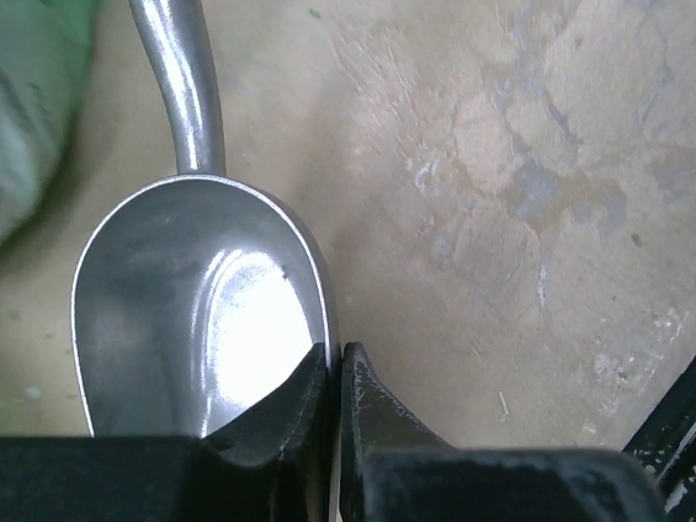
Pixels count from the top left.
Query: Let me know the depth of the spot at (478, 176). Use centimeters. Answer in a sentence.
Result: Measured from the camera, the spot at (478, 176) is 20 cm away.
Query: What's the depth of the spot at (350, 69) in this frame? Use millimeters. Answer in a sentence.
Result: In this image, the depth of the spot at (350, 69) is roughly 224 mm.
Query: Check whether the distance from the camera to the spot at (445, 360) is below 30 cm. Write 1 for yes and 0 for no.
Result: 1
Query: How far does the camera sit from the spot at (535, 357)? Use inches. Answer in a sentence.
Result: The spot at (535, 357) appears at a camera distance of 8 in.
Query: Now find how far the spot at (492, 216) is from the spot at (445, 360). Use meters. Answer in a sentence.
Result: The distance separating the spot at (445, 360) and the spot at (492, 216) is roughly 0.06 m.
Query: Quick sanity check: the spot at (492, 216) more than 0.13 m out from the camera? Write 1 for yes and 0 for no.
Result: 1
